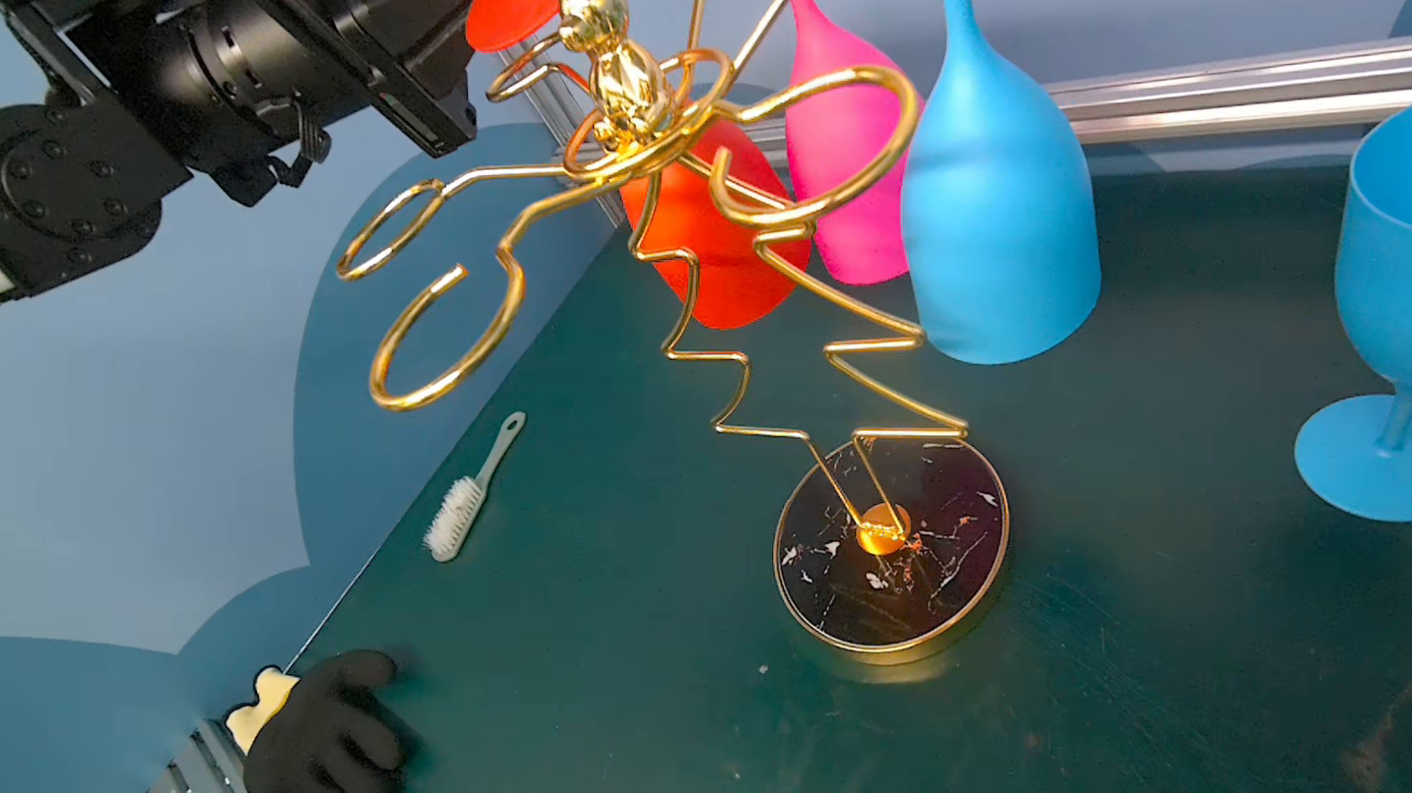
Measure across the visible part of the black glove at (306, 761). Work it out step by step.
True span ~ 12.2 cm
Edge pixels: (247, 790), (384, 723)
Span in the image = sqrt((384 - 247)**2 + (790 - 723)**2) = 153 px
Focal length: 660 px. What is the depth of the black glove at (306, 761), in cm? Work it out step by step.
Distance = focal length * true span / span in the image = 660 * 12.2 / 153 = 52.6 cm
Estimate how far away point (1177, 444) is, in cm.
39.9
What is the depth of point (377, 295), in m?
0.721
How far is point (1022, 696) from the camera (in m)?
0.362
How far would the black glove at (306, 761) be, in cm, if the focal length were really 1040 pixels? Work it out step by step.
Distance = focal length * true span / span in the image = 1040 * 12.2 / 153 = 82.9 cm
